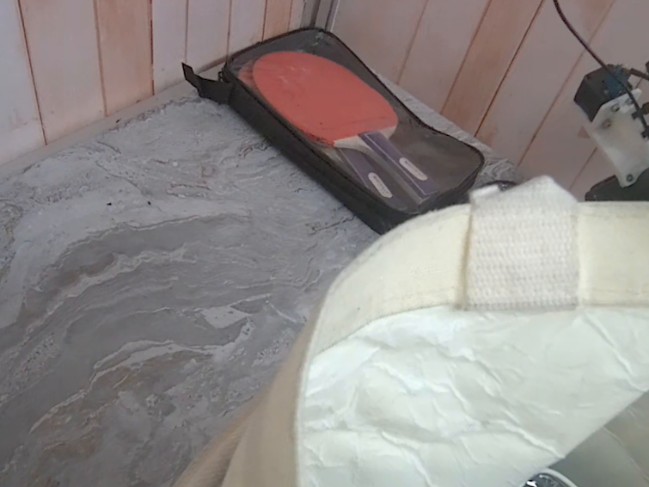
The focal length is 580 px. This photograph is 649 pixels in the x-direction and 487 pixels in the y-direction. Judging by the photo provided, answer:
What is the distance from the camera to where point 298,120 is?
0.576 metres

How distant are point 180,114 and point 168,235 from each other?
0.157 metres

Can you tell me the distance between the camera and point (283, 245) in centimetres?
50.4

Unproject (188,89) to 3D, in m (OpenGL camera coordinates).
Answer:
(-0.141, 0.144, -0.616)

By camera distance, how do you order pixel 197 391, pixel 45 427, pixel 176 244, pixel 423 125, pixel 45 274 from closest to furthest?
pixel 45 427 < pixel 197 391 < pixel 45 274 < pixel 176 244 < pixel 423 125

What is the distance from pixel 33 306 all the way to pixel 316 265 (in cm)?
22.1

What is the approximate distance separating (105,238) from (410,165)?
29.7 cm

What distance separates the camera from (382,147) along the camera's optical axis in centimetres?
59.6

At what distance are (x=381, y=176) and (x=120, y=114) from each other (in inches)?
9.95

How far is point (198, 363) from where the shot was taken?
0.407m

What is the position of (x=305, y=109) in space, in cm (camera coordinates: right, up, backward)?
(-1.9, 12.0, -59.1)

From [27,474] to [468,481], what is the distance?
10.86 inches

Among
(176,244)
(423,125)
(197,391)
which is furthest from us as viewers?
(423,125)

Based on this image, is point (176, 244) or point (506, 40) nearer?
point (176, 244)

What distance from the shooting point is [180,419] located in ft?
1.233

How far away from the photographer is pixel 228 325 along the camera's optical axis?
17.12 inches

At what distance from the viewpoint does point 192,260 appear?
46.8 cm

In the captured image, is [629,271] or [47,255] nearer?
[629,271]

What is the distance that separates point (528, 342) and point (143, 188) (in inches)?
16.08

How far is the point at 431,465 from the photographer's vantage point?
0.178 metres

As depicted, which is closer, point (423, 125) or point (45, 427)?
point (45, 427)

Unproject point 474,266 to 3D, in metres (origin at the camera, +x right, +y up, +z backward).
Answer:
(0.042, -0.007, -0.163)

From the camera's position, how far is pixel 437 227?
0.165m
